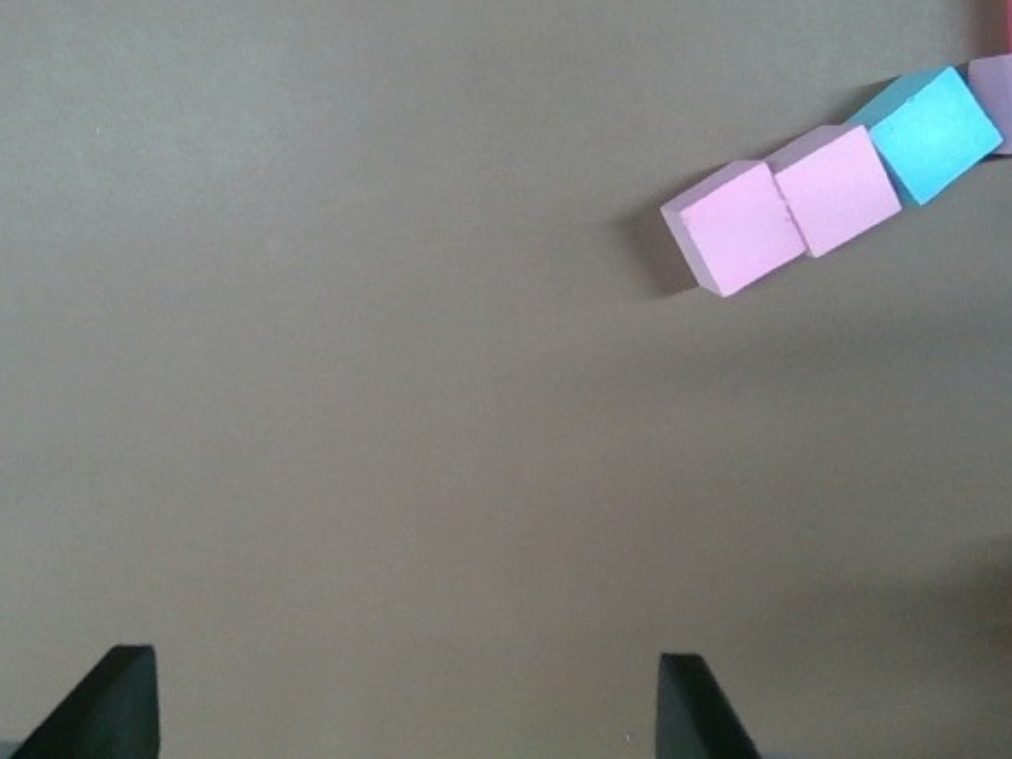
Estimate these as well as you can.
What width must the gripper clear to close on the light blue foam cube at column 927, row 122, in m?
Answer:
0.063 m
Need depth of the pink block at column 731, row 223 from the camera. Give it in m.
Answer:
0.528 m
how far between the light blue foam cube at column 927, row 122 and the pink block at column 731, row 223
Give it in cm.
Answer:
13.1 cm
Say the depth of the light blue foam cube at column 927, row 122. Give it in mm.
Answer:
515 mm
